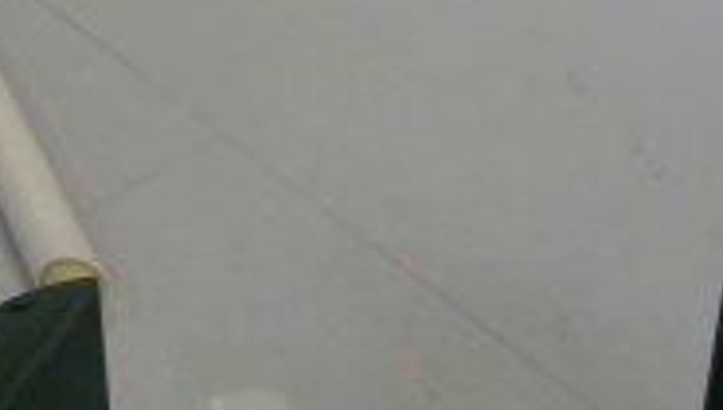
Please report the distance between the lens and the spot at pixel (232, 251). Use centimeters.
Estimated at 18.2 centimeters.
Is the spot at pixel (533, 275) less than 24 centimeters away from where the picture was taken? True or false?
true
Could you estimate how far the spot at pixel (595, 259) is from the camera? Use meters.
Approximately 0.191 meters.
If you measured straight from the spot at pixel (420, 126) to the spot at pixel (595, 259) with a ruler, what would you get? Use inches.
I'd say 2.2 inches.
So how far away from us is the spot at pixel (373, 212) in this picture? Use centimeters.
It's roughly 19.5 centimeters from the lens.
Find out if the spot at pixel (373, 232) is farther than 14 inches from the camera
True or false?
false
